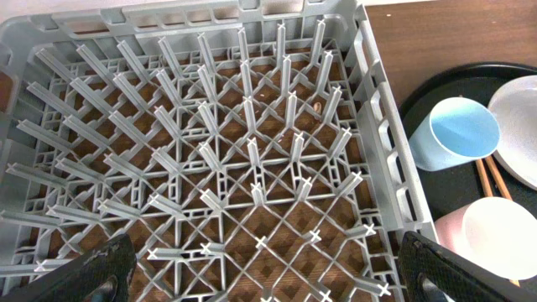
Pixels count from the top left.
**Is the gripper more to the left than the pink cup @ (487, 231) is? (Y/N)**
Y

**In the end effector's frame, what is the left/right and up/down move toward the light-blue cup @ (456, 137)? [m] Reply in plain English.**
The alignment correction needed for the light-blue cup @ (456, 137) in gripper coordinates is 0.239 m to the right and 0.063 m down.

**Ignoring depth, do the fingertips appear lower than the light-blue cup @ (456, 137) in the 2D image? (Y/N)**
Y.

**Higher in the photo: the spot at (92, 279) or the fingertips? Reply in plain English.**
In the photo, the fingertips appear higher than the spot at (92, 279).

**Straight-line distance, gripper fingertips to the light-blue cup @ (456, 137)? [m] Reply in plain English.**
The distance separating the light-blue cup @ (456, 137) from the fingertips is 0.350 m.

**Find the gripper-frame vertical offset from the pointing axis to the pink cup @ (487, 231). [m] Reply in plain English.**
The up/down move of the end effector in its own frame that lines it up with the pink cup @ (487, 231) is 0.116 m down.

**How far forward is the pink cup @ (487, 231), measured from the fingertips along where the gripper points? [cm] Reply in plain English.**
The axial distance from the jaws to the pink cup @ (487, 231) is 13.4 cm.

